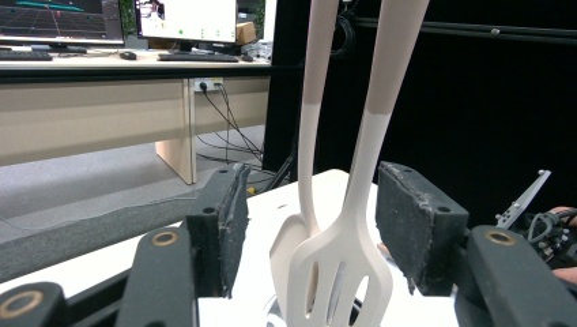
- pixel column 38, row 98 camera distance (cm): 119
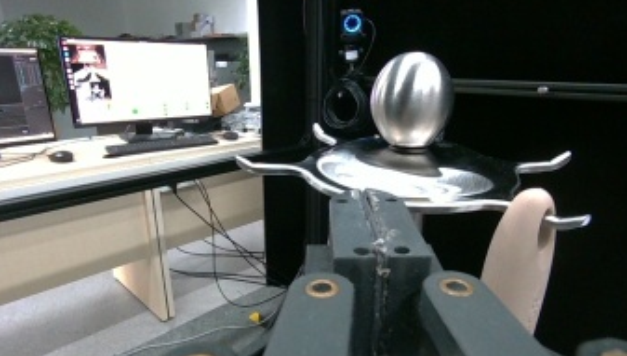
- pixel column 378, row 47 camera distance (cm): 139
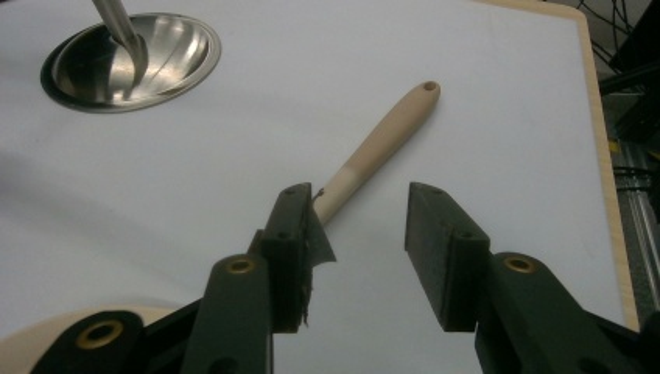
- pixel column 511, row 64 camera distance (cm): 30
